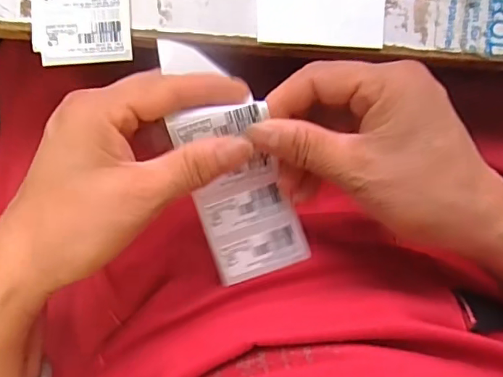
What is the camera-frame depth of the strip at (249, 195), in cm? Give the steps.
Edge pixels: (183, 42), (262, 275)
Physical size across the view ~ 13.6 cm
Size in pixels = sqrt((262 - 183)**2 + (275 - 42)**2) = 246 px
Focal length ~ 490 px
Depth = focal length * physical size / size in pixels = 490 * 13.6 / 246 = 27.1 cm
